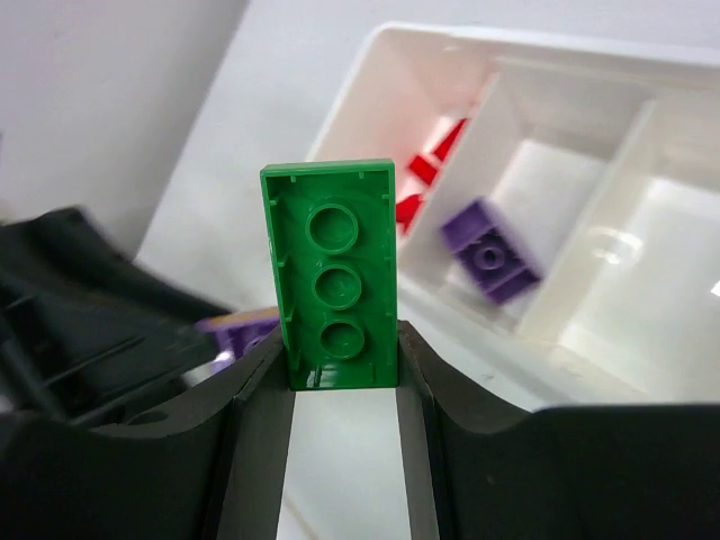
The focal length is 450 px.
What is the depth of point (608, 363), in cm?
24.4
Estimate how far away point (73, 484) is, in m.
0.04
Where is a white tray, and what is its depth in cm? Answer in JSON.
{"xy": [591, 140], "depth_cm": 26.7}
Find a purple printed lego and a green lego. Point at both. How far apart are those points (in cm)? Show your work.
Purple printed lego: pixel (476, 235), depth: about 25.1 cm
Green lego: pixel (329, 210), depth: about 11.2 cm
Gap in the image plane: about 7.3 cm
Depth gap = 25.1 - 11.2 = 13.9 cm
Straight-line distance = sqrt(gap in the image plane^2 + depth gap^2) = sqrt(7.3^2 + 13.9^2) = 15.7 cm
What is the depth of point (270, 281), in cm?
44.5
